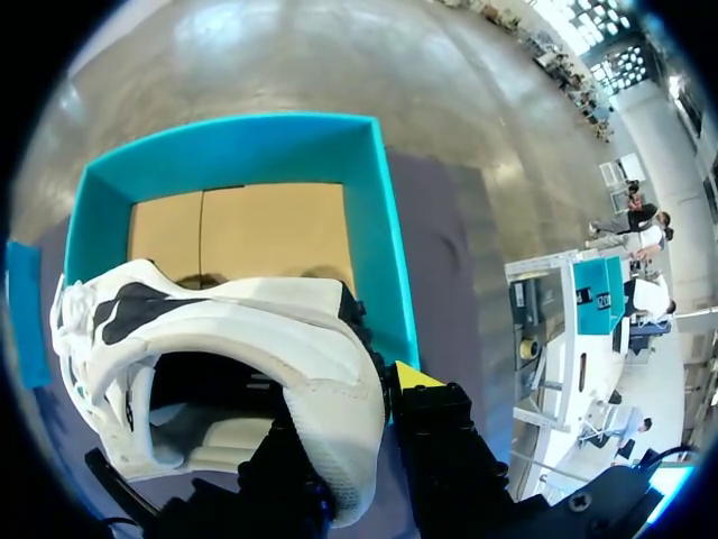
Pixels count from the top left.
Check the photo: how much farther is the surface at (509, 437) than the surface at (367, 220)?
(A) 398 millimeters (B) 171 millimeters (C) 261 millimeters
B
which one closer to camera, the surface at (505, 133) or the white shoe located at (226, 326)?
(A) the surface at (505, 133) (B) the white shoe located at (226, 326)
B
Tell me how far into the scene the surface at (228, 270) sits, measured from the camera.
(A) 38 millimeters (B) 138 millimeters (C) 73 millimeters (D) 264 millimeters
D
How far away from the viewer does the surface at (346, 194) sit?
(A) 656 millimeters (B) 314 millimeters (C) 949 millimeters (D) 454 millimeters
B
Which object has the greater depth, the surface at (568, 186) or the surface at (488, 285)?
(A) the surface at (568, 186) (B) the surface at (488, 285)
A
